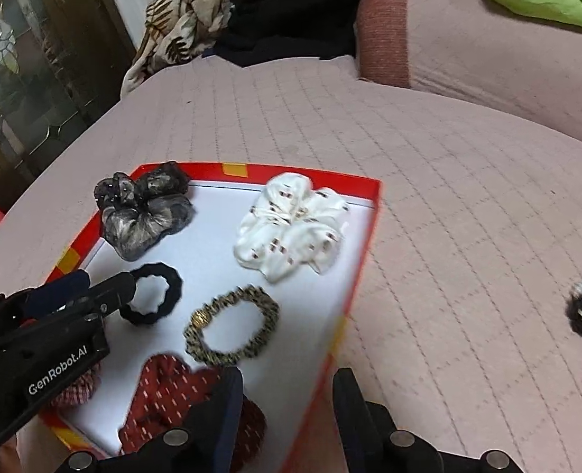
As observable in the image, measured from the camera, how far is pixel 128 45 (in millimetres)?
908

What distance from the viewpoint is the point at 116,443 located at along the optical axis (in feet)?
0.52

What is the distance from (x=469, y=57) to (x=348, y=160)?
0.953ft

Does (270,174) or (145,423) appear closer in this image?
(145,423)

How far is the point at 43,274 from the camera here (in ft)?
0.97

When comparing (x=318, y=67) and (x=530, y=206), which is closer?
(x=530, y=206)

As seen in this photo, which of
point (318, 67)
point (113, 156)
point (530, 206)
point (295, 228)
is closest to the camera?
point (295, 228)

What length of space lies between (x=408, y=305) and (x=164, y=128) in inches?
17.31

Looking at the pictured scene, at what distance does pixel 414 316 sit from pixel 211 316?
13.7 centimetres

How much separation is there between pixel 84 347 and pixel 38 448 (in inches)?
6.95

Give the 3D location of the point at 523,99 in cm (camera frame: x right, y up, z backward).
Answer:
(34.2, 22.3, -36.3)

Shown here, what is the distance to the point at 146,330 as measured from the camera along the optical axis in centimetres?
21.4

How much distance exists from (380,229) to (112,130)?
1.782 ft

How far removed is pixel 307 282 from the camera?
22.2 centimetres

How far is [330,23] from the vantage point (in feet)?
1.67

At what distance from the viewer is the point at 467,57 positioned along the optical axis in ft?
1.25

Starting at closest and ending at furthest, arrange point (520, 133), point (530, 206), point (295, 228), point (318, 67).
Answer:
1. point (295, 228)
2. point (530, 206)
3. point (520, 133)
4. point (318, 67)

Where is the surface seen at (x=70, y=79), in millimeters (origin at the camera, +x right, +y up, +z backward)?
(-704, 554, -795)

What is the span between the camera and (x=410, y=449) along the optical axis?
6.3cm

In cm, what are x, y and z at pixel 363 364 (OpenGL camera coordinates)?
(4.5, -7.6, -18.2)

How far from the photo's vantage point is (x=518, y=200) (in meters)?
0.25

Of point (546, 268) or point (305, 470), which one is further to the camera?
point (546, 268)

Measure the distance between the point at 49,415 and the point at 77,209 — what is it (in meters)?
0.29
